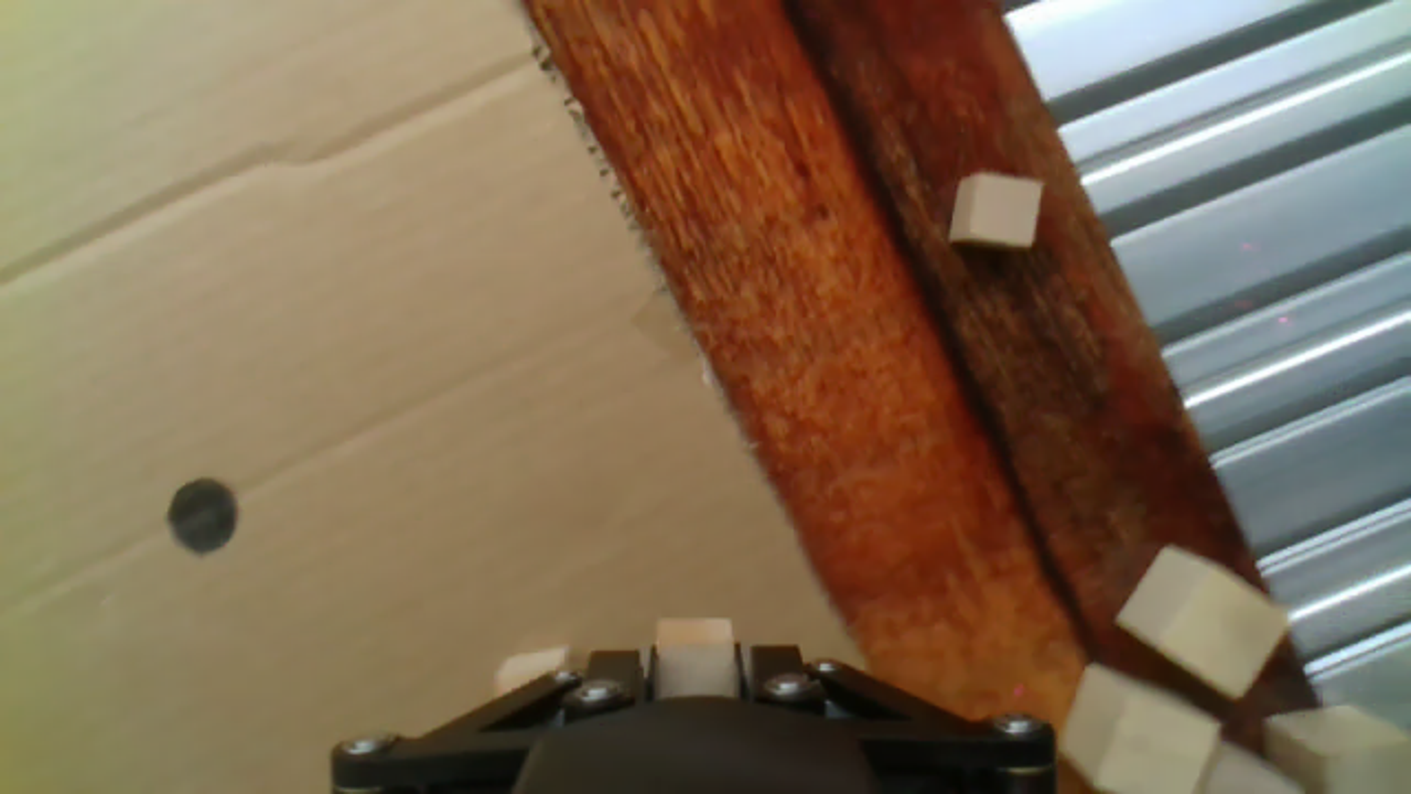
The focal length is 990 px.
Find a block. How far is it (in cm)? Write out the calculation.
Pixel: (1198, 614)
Opposite edges: (1176, 663), (1233, 577)
Span in the image = sqrt((1233 - 1176)**2 + (663 - 577)**2) = 103 px
Real span ~ 3.1 cm
Depth = focal length * real span / span in the image = 990 * 3.1 / 103 = 29.8 cm
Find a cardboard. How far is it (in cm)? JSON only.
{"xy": [331, 283], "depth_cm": 30.3}
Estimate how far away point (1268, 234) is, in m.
0.33
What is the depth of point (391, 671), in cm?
30.8
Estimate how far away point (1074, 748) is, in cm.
31.7
